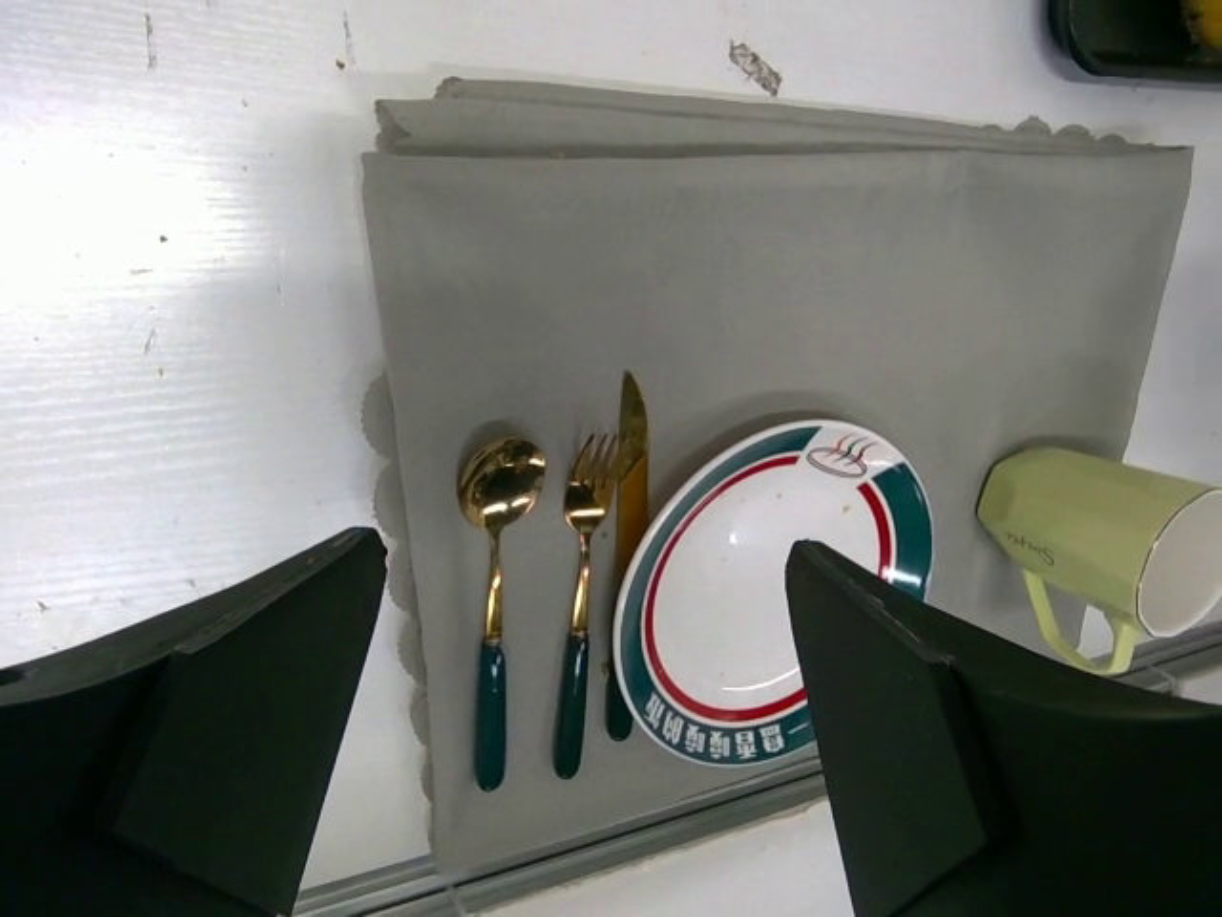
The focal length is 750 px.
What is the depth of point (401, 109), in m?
0.266
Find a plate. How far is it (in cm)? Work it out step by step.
Pixel: (764, 595)
Edges: (651, 738), (881, 437)
Size in pixels = sqrt((881 - 651)**2 + (738 - 437)**2) = 379 px
True size ~ 19.5 cm
Distance from the camera = focal length * true size / size in pixels = 750 * 19.5 / 379 = 38.6 cm
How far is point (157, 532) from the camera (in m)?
0.286
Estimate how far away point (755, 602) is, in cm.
41.0
